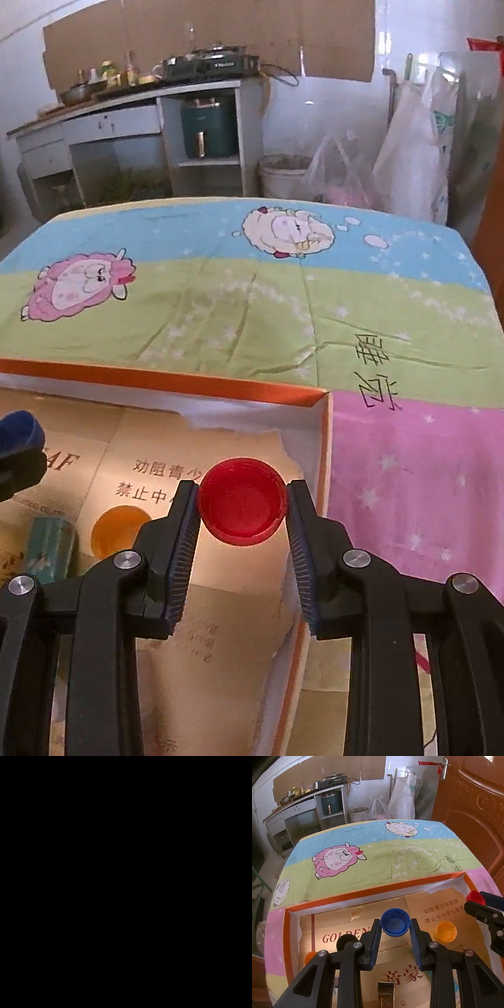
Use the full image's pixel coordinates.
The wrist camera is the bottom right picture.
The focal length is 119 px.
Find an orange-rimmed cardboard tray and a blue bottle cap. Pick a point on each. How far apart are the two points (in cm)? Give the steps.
Orange-rimmed cardboard tray: pixel (378, 890), depth ≈ 15.3 cm
Blue bottle cap: pixel (395, 922), depth ≈ 12.2 cm
Difference in the image plane ≈ 4.1 cm
Depth difference = 15.3 − 12.2 = 3.1 cm
Distance = √(difference in the image plane² + depth difference²) = √(4.1² + 3.1²) = 5.1 cm
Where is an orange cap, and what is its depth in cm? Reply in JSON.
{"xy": [446, 931], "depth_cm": 14.1}
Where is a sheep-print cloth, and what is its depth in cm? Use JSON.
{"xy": [339, 861], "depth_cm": 22.4}
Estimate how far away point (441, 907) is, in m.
0.17
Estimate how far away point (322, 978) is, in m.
0.04
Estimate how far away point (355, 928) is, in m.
0.15
